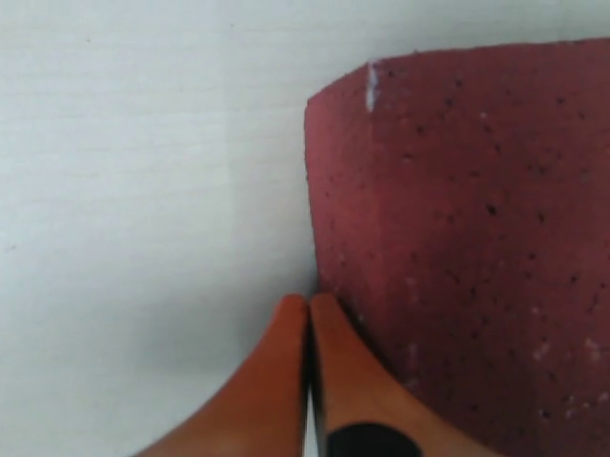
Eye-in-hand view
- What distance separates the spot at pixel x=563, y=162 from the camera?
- 0.090 m
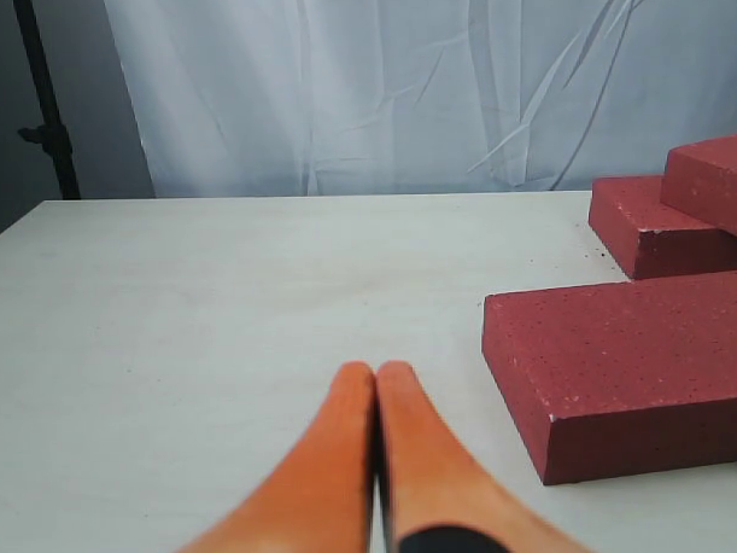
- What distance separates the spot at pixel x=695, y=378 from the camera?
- 0.330 m
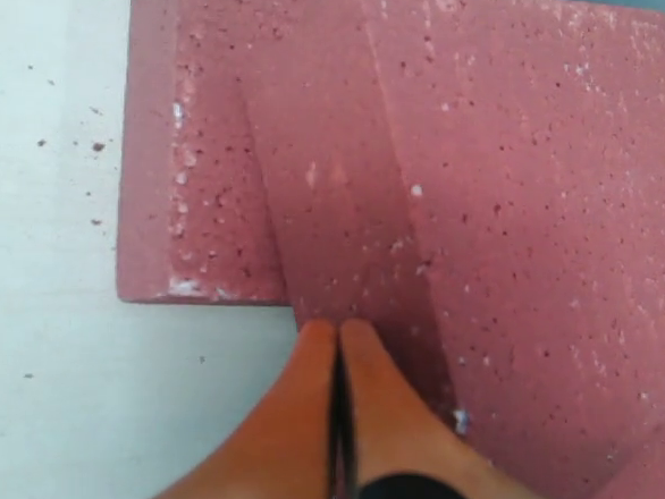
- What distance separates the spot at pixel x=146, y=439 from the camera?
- 0.174 m
